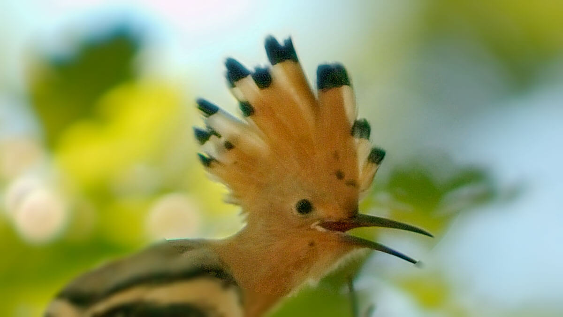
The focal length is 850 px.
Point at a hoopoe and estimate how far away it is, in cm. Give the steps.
Position in the image: (273, 194)
Edge pixels: (144, 315), (352, 92)
Span in pixels = √((352 − 144)² + (315 − 92)²) = 305 px
Real span ≈ 10.8 cm
Distance = focal length × real span / span in pixels = 850 × 10.8 / 305 = 30.1 cm
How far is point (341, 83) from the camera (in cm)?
30.7
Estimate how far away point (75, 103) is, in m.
0.39
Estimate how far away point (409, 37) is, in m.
0.40
